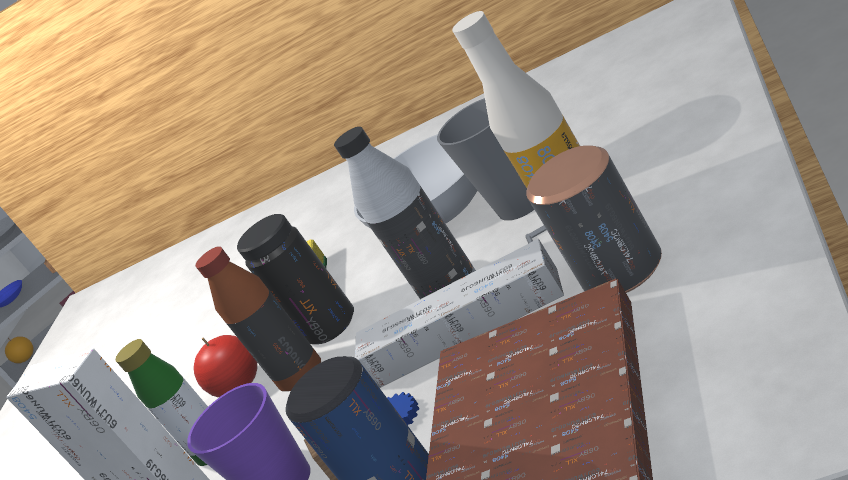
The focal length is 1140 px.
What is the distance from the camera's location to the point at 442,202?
1.167 metres

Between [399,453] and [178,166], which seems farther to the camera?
[178,166]

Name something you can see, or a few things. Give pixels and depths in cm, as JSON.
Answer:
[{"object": "jar", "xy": [296, 278], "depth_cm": 111.4}, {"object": "can", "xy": [594, 219], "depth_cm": 90.7}]

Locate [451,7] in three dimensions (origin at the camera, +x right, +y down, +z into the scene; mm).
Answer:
(34, -291, 1435)

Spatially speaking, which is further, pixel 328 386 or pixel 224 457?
pixel 224 457

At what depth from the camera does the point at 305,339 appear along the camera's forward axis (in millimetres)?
1120

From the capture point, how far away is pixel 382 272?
1212 mm

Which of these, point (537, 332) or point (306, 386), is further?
point (537, 332)

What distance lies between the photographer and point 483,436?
0.849m

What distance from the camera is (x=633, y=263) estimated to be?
93.0cm

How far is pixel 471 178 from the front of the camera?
113.0 centimetres

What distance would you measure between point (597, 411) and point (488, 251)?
346 mm

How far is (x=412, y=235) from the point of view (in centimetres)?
103.5

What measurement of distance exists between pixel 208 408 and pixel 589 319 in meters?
0.338

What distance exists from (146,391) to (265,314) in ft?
0.423

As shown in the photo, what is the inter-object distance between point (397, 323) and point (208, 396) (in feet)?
0.913

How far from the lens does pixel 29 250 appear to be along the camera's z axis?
4.164 m

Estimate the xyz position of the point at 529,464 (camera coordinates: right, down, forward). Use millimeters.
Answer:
(73, 156, 796)
